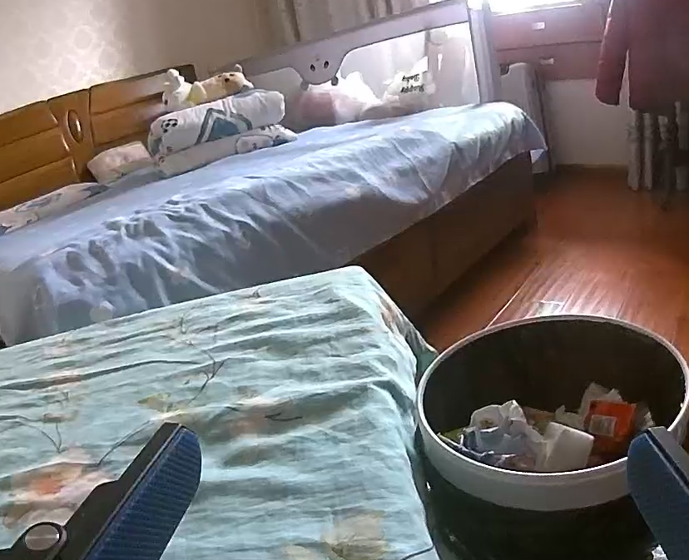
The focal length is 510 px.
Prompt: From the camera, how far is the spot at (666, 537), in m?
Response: 0.077

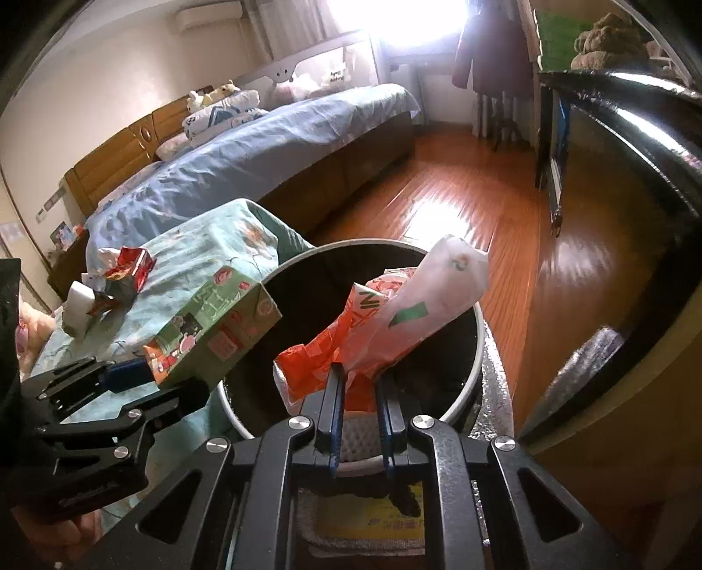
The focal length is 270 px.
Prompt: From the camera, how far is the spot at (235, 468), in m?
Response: 0.062

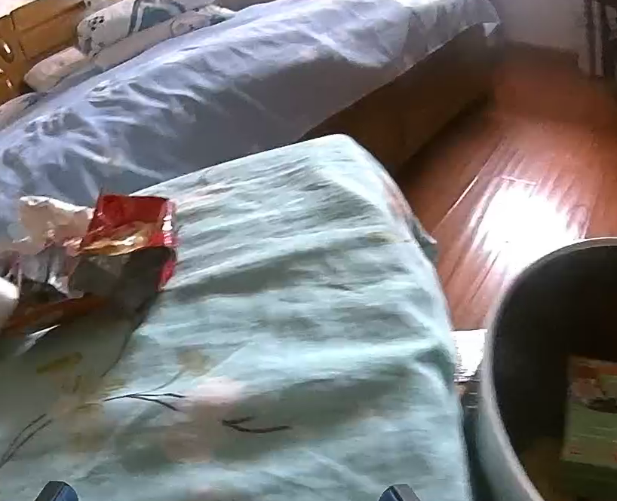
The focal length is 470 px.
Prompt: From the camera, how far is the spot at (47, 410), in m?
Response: 0.207

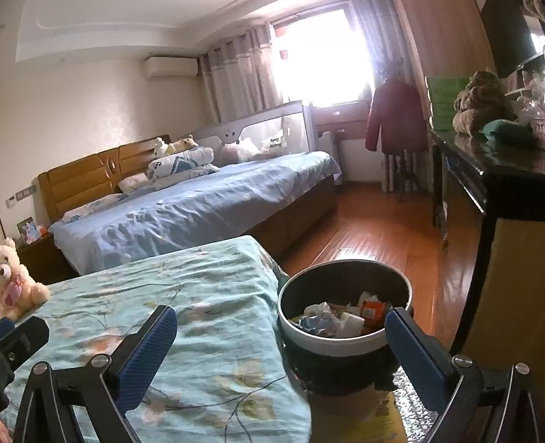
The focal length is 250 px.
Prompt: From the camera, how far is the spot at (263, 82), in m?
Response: 2.783

